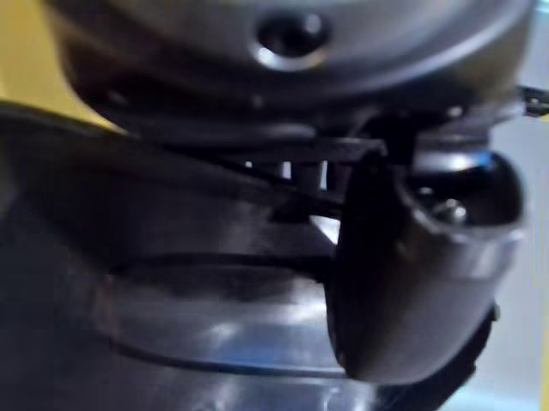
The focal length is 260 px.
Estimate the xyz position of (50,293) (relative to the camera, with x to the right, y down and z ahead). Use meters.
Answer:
(-0.100, 0.040, 0.115)

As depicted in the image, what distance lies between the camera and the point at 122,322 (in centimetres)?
11.6

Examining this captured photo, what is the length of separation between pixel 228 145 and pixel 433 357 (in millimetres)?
71

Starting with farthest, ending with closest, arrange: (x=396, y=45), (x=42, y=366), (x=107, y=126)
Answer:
(x=42, y=366), (x=107, y=126), (x=396, y=45)

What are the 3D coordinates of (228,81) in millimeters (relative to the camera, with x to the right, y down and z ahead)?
(-8, -22, 48)

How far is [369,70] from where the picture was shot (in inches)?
1.75

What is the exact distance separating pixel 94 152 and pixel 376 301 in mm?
97

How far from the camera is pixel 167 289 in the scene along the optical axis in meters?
0.11

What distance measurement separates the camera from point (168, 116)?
56mm

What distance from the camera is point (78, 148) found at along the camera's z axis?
0.286 ft

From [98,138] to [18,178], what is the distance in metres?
0.04

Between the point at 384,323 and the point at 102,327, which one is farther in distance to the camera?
the point at 102,327

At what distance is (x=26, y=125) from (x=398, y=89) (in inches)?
4.14

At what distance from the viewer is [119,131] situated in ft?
0.26

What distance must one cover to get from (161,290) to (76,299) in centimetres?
4.3

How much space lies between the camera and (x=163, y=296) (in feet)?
0.36

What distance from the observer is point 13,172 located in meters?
0.09

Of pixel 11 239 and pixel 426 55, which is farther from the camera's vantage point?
pixel 11 239

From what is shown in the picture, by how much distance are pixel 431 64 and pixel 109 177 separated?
9.9cm

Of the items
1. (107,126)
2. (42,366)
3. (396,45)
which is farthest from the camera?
(42,366)

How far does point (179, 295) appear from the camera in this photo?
0.354 ft

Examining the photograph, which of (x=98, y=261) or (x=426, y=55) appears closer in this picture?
(x=426, y=55)

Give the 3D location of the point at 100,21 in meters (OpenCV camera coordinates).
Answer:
(-0.028, -0.030, 0.043)
